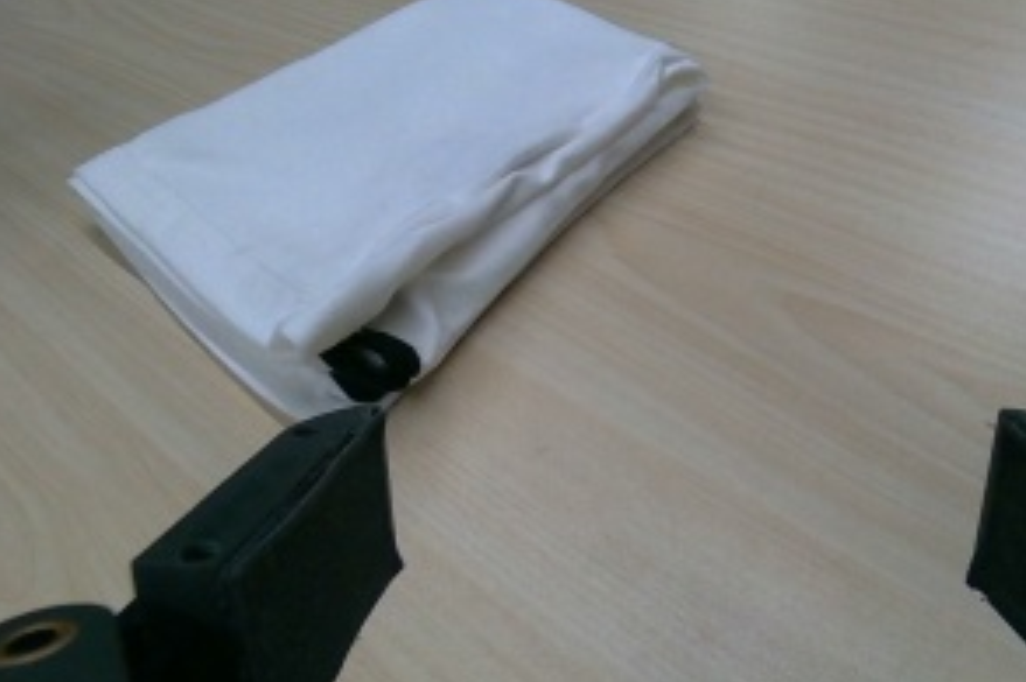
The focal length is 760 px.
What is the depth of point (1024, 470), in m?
0.09
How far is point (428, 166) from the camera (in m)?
0.25
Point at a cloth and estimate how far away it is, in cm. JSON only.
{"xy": [337, 204], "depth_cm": 24.4}
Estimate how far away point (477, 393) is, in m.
0.21
